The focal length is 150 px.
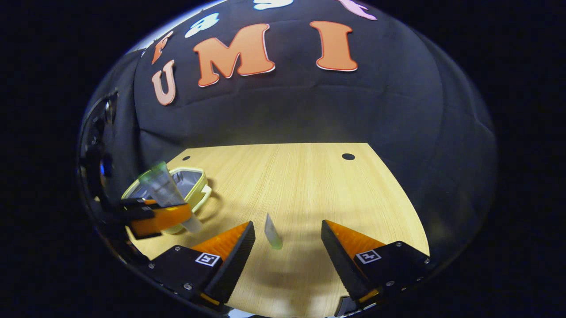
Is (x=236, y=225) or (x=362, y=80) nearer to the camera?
(x=236, y=225)

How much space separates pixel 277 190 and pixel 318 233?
0.19 meters

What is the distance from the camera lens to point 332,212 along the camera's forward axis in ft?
1.04

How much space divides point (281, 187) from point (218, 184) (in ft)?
0.74

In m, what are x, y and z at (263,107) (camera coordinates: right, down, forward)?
(-0.080, -0.264, 0.540)

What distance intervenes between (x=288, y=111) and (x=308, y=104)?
0.294ft

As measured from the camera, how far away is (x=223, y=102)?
53.1 centimetres

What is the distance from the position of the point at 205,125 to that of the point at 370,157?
0.79m

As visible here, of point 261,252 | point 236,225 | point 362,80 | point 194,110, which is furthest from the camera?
point 194,110

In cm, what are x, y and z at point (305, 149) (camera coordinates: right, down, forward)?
(9.6, -6.8, 60.1)

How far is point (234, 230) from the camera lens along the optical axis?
0.12 m

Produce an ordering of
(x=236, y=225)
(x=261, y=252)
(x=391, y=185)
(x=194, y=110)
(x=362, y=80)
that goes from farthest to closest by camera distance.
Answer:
(x=194, y=110) > (x=362, y=80) > (x=391, y=185) > (x=236, y=225) > (x=261, y=252)

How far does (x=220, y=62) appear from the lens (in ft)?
1.28

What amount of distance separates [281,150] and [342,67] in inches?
18.63

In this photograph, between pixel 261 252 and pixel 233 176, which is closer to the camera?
pixel 261 252

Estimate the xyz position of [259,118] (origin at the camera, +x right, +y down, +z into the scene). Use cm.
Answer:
(-10.1, -22.3, 58.0)

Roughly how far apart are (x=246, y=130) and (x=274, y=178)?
0.33m

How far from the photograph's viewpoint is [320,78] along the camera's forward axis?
423 millimetres

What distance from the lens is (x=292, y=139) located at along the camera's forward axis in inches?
25.30

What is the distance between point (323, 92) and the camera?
46.5 cm

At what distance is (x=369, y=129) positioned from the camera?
1.773 feet

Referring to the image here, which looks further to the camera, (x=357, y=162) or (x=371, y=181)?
(x=357, y=162)

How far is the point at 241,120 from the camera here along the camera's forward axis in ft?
1.96
